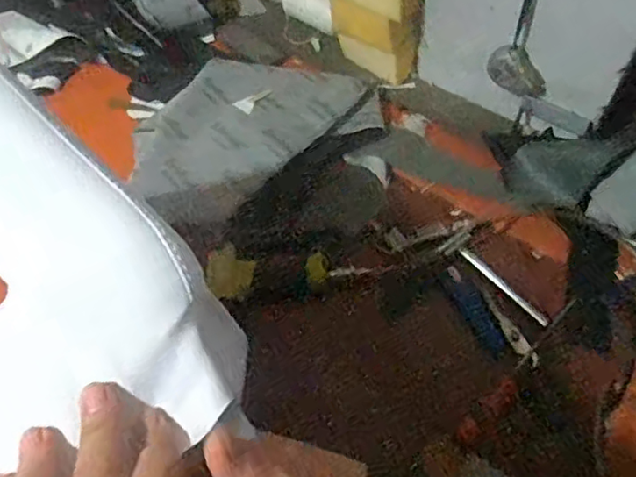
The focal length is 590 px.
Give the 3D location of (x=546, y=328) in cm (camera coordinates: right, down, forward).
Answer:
(31.5, 12.2, 80.2)

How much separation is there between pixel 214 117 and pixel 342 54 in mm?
262

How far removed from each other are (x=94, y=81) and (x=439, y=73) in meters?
0.62

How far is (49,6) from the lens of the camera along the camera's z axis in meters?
1.11

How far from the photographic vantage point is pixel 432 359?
0.80m

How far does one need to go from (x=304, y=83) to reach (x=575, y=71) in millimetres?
432

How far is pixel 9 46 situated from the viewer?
1114 millimetres

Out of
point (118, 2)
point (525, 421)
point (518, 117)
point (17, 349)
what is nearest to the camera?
point (17, 349)

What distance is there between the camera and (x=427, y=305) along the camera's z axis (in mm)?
829

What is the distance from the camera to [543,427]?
753 mm

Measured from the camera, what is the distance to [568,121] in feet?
2.87

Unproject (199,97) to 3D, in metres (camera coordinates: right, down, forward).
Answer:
(-0.198, -0.240, 1.002)

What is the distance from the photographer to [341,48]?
1.02m

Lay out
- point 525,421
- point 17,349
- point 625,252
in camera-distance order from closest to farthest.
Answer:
1. point 17,349
2. point 525,421
3. point 625,252

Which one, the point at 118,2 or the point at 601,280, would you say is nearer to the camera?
the point at 601,280

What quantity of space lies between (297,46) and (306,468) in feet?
3.00

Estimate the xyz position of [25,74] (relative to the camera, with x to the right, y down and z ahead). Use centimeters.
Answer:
(-52.4, -29.8, 109.1)

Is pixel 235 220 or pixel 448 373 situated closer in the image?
pixel 448 373

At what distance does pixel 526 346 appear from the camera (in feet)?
2.60

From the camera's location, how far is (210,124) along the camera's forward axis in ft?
3.22

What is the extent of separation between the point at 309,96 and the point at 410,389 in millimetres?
491

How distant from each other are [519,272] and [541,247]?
0.06 meters

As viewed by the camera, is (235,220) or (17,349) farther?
(235,220)
